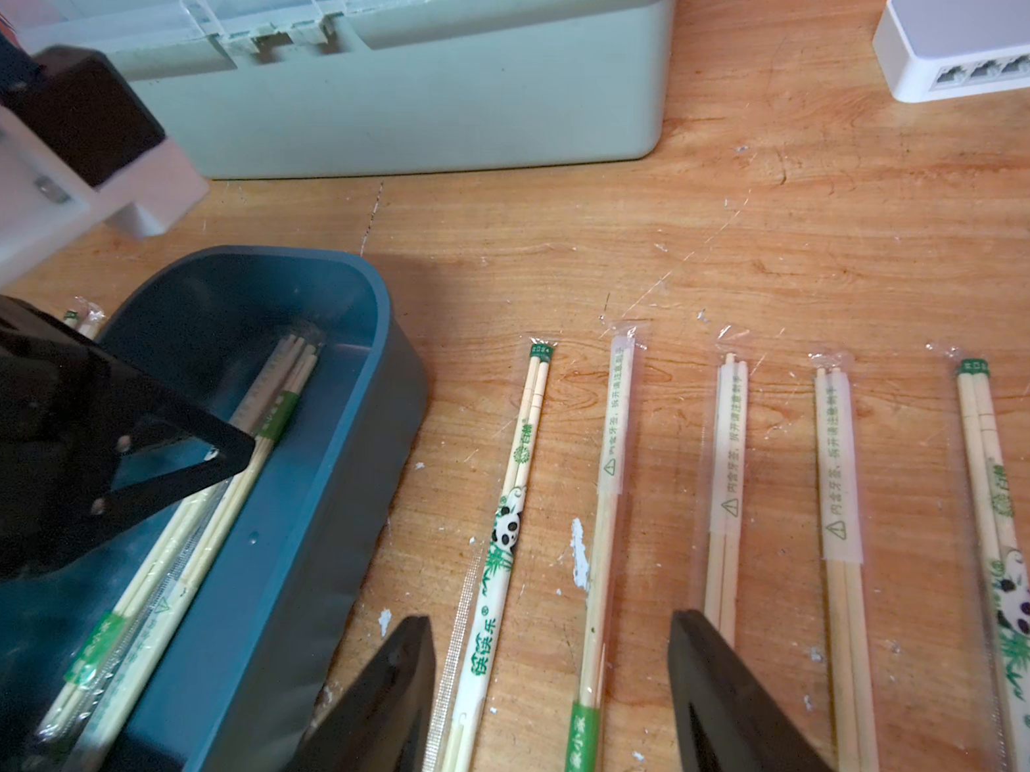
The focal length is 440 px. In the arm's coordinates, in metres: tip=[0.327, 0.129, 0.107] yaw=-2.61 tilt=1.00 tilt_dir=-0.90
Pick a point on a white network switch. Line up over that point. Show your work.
White network switch: at (952, 47)
Going straight down, the gripper lands at: (600, 645)
Gap right in the picture ≈ 0.211 m
Gap up in the picture ≈ 0.270 m
Picture right, in the arm's axes = (cos(yaw), sin(yaw)) = (cos(-2.61), sin(-2.61)) = (-0.862, -0.507)
Picture up, in the arm's axes = (-sin(yaw), cos(yaw)) = (0.507, -0.862)
Move = gap right * picture right + gap up * picture up = 0.211 * (-0.862, -0.507) + 0.270 * (0.507, -0.862) = (-0.045, -0.340) m
Goal = tip + move = (0.327, 0.129) + (-0.045, -0.340) = (0.282, -0.211) m
Length of the move = sqrt((-0.045)^2 + (-0.340)^2) = 0.343 m
Lined up before moving (within 0.02 m)? 0.343 >= 0.02, so no
